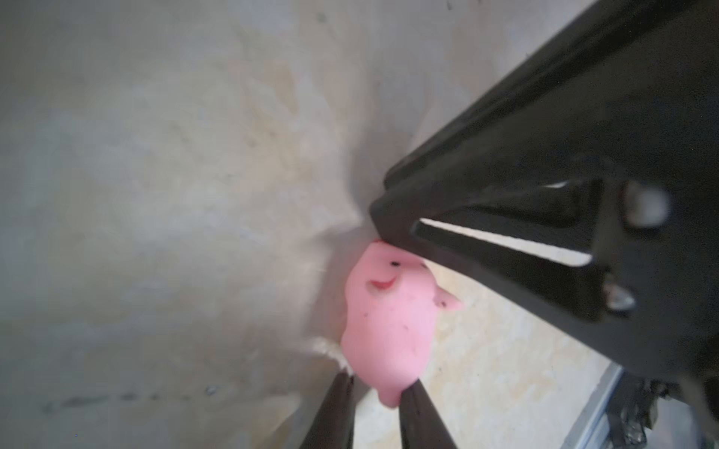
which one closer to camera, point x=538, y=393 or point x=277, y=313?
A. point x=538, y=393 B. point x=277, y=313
B
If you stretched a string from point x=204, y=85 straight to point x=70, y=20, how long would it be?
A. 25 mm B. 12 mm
A
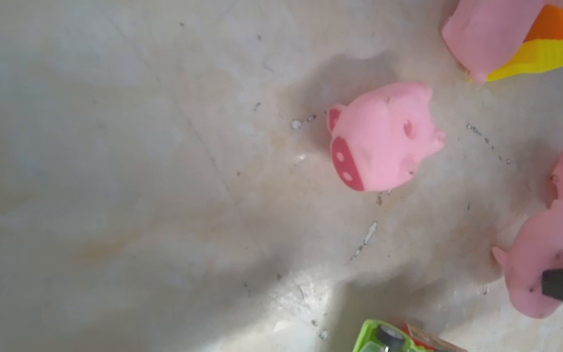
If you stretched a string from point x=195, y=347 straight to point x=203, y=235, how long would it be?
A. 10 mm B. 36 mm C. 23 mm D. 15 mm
B
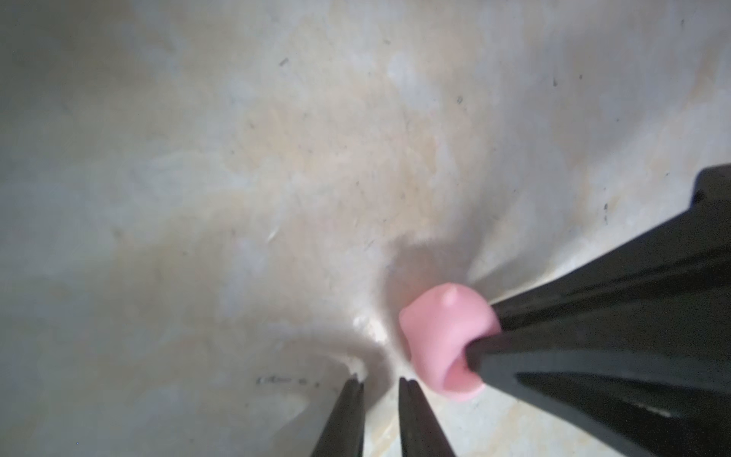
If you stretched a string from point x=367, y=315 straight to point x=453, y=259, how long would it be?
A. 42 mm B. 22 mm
A
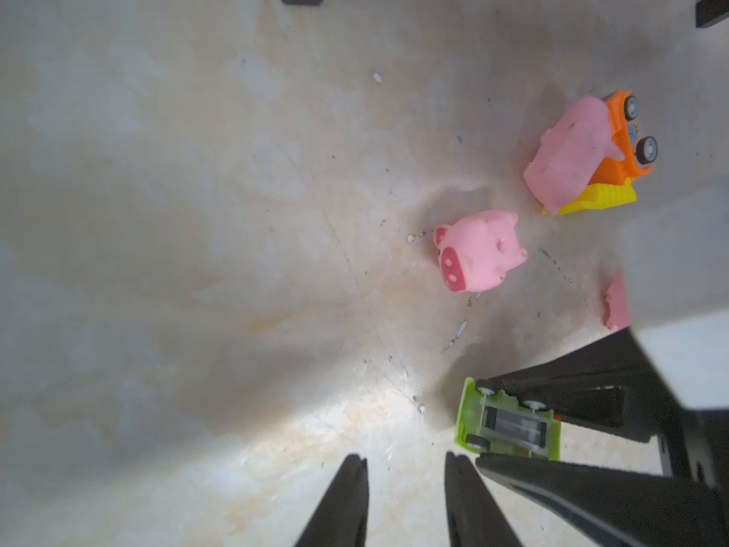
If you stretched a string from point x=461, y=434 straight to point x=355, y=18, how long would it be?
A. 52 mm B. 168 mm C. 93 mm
B
